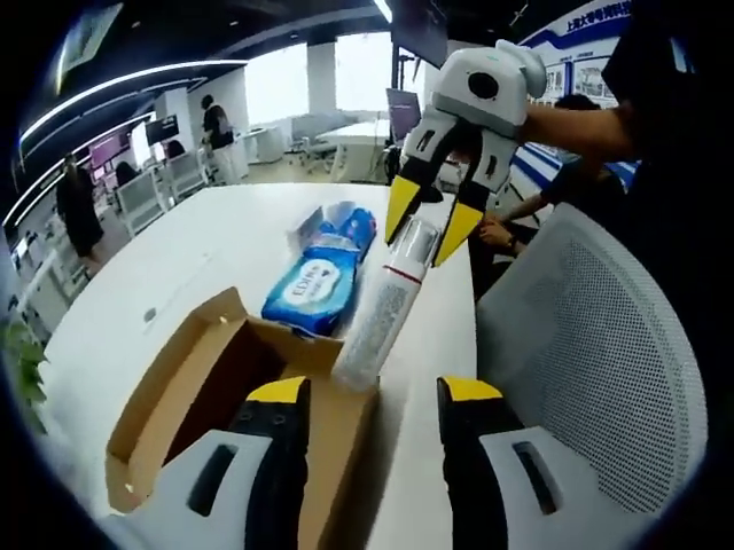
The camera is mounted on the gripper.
Query: For this image, determine the depth of point (506, 369). Round it.
Result: Around 26 cm.
Query: For this image, determine the depth of the tube at (384, 304). Round it.
Result: Around 14 cm.
Query: For this image, determine the depth of point (340, 423). Round it.
Result: Around 23 cm.
Query: For this image, determine the depth of point (217, 407). Round it.
Result: Around 18 cm.
